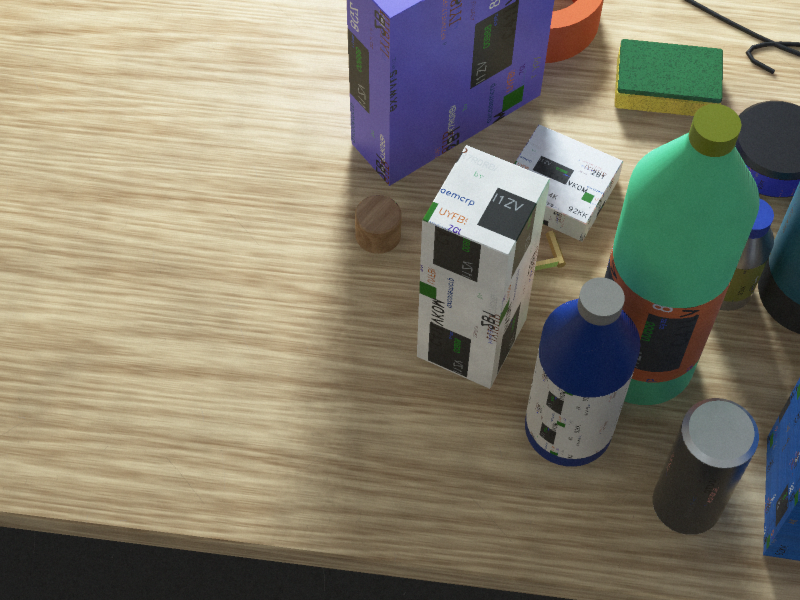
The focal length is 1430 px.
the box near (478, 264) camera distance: 100.1 cm.
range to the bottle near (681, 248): 94.3 cm.
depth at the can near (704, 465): 97.8 cm.
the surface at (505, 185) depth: 100.3 cm.
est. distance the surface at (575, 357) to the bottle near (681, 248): 10.7 cm.
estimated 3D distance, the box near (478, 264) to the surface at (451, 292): 5.6 cm.
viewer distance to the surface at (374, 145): 122.4 cm.
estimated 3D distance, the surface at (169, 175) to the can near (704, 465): 54.0 cm.
